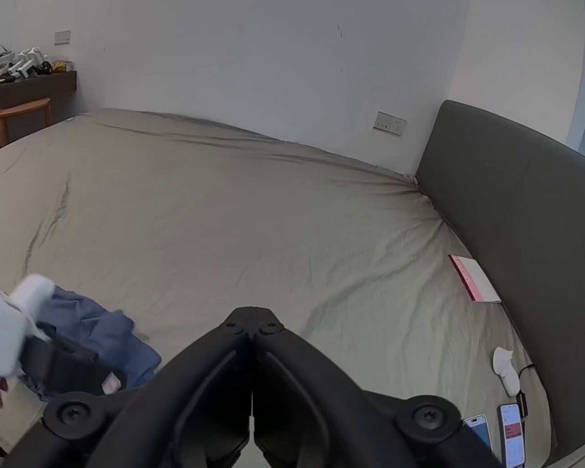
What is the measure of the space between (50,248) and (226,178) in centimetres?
58.6

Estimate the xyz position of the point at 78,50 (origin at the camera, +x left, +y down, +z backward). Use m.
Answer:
(1.363, -1.166, -0.955)

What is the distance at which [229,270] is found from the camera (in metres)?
0.52

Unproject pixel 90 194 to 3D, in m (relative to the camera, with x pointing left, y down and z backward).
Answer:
(0.554, -0.094, -0.556)

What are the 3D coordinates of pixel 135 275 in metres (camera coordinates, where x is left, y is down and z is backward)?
(0.297, 0.087, -0.431)

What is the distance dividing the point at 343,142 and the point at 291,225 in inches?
33.29

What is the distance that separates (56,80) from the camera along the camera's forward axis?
35.81 inches

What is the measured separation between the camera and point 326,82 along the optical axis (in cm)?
116.1

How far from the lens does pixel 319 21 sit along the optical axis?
97.7 cm

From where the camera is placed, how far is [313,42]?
1.04 m

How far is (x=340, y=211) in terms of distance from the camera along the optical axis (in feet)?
2.79

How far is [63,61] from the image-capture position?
928 mm

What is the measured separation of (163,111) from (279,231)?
115.0 cm

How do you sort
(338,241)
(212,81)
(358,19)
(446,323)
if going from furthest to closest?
1. (212,81)
2. (358,19)
3. (338,241)
4. (446,323)

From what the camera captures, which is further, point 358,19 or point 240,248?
point 358,19

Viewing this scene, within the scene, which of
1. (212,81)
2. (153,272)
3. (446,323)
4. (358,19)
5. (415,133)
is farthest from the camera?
(415,133)

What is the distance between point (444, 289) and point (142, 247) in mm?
783

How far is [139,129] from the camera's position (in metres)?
0.99

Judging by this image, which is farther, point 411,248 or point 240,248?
point 411,248

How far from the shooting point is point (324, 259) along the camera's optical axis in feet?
2.09

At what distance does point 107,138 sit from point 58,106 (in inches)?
41.21

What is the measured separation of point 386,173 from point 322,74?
63.0 centimetres
